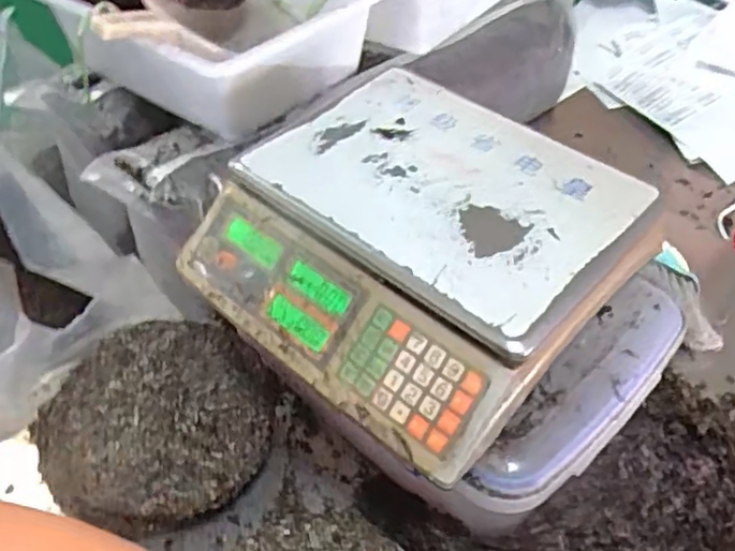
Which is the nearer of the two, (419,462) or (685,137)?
(419,462)

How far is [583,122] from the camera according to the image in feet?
3.958

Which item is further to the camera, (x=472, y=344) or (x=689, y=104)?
(x=689, y=104)

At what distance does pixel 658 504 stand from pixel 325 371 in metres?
0.311

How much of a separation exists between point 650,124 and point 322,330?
33.64 inches

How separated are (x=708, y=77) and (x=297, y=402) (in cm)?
88.7

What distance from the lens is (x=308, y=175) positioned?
616 mm

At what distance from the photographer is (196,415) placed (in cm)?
67.4

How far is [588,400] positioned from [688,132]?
2.434ft

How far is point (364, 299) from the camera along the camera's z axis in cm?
56.4

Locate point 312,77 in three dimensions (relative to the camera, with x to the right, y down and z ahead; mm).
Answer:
(-65, -237, 833)

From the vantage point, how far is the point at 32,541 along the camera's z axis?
25.8 cm

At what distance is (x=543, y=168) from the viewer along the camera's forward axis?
624 mm

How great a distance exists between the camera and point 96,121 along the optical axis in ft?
2.809

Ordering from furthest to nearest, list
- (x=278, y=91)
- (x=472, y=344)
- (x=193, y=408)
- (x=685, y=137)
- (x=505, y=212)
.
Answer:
1. (x=685, y=137)
2. (x=278, y=91)
3. (x=193, y=408)
4. (x=505, y=212)
5. (x=472, y=344)

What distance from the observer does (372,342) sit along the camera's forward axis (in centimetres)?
55.1

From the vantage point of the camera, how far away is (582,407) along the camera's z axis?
572 mm

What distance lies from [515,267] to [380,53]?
0.506 m

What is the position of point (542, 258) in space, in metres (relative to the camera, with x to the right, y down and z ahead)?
(0.138, -0.013, 0.546)

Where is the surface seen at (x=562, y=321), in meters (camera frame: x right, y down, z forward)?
(0.145, 0.034, 0.515)

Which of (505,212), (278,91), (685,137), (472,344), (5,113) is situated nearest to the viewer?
(472,344)

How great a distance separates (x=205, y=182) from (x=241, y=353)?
0.198 meters

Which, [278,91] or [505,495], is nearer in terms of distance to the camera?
[505,495]
